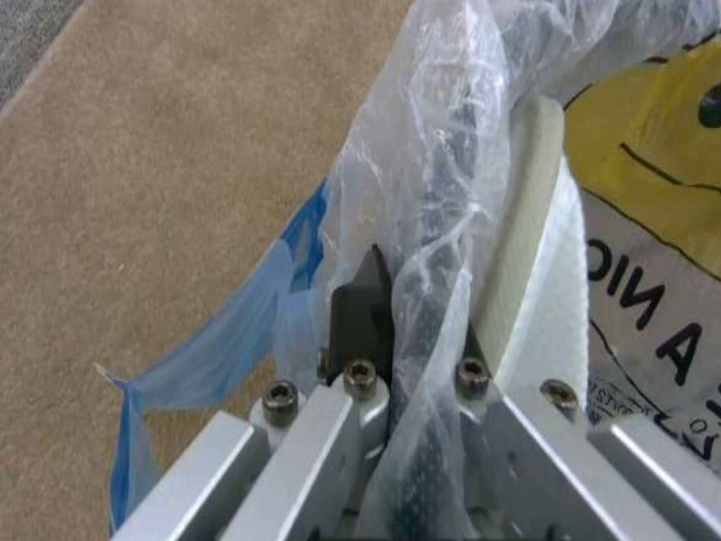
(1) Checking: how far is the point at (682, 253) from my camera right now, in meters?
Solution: Approx. 0.186 m.
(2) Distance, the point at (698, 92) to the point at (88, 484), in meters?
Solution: Approx. 0.411 m.
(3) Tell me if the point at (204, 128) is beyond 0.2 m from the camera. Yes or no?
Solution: Yes.
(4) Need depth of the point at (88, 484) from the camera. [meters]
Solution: Approx. 0.307 m.
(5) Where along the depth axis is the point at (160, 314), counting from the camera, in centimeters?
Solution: Approx. 36.6 cm.
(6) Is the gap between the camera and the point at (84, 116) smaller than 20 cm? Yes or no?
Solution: No.
